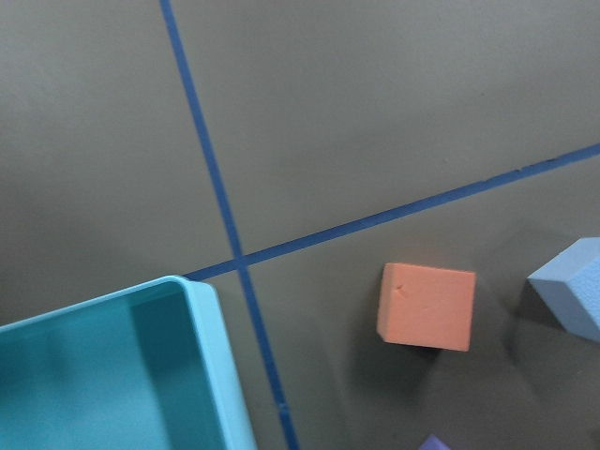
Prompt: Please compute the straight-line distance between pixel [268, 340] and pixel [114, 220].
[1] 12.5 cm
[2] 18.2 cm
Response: 2

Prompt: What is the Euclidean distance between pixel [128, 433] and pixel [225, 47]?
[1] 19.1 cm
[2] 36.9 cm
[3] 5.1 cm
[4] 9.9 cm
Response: 2

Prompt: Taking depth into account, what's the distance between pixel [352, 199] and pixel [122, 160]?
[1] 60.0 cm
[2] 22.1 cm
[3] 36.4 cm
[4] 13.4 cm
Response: 2

